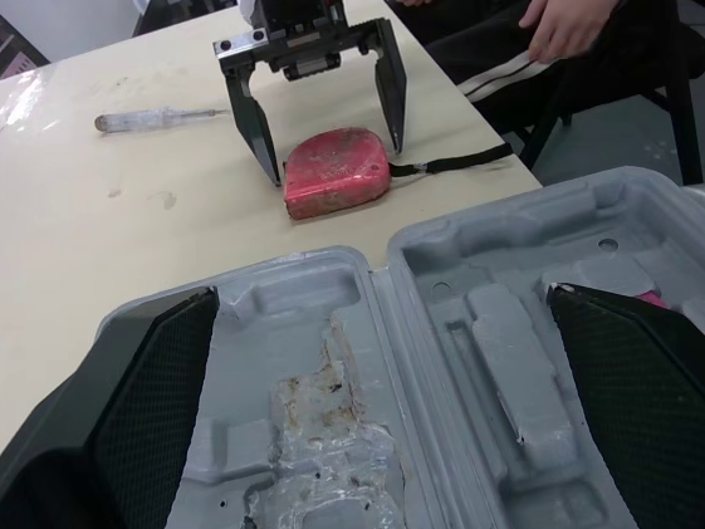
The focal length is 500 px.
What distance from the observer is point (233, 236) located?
0.963ft

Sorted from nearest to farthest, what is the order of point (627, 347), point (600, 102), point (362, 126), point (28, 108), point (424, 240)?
point (627, 347), point (424, 240), point (362, 126), point (28, 108), point (600, 102)

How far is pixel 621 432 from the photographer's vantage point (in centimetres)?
7.9

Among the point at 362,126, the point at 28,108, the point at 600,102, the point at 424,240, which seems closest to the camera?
the point at 424,240

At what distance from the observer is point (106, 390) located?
0.202 ft

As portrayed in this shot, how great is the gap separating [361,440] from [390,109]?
0.193 metres

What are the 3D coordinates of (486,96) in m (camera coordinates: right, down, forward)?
(0.220, -0.276, 0.806)

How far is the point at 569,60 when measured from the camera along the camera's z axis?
0.777 m

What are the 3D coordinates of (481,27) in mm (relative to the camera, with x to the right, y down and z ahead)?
(217, -398, 820)

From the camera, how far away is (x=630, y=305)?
8.1 cm

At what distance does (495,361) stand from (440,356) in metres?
0.019

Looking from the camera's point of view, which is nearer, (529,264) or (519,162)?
(529,264)

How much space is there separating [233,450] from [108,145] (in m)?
0.350

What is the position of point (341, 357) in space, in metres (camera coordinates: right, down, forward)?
(-0.005, 0.037, 0.197)

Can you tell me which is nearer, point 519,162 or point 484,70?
point 519,162

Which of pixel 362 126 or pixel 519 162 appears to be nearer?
pixel 519 162

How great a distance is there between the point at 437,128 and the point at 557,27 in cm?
39.9

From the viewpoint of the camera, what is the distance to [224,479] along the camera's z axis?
16.8cm

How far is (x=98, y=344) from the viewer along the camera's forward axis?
0.070 meters

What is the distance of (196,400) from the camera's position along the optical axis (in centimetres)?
9.1

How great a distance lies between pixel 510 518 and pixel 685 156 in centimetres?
89.7

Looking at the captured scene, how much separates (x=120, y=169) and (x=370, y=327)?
0.296m

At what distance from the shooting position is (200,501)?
6.52 inches
